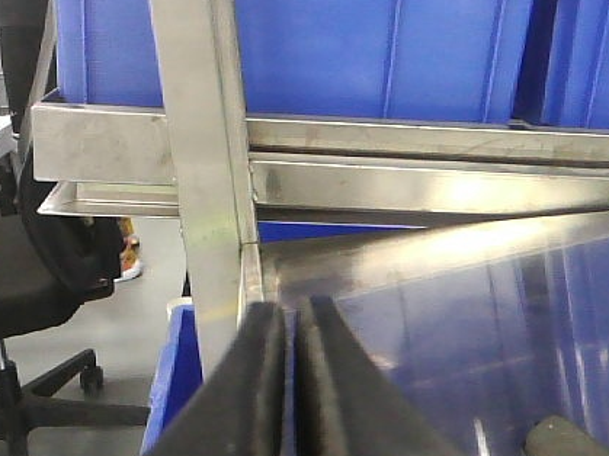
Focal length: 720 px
Please report the distance between the lens and the point at [470, 16].
[A] 329 millimeters
[B] 661 millimeters
-> [B]
Between the point at [18, 279] and the point at [439, 260], what's closest to the camera?
[A] the point at [18, 279]
[B] the point at [439, 260]
-> [B]
For my depth test, please say which of the point at [401, 19] and the point at [381, 389] is the farther object.
[A] the point at [381, 389]
[B] the point at [401, 19]
-> [B]
How much is the distance from the point at [18, 279] to the point at [301, 334]?
[A] 865 millimeters
[B] 1269 millimeters
-> [B]
What depth does the camera see the point at [89, 391] at?
[A] 980 millimeters
[B] 1856 millimeters
[C] 518 millimeters
[D] 3513 millimeters
-> [B]
What depth would a depth sensor at the camera report for the point at [301, 334]?
[A] 154 millimeters
[B] 218 millimeters
[C] 109 millimeters
-> [C]
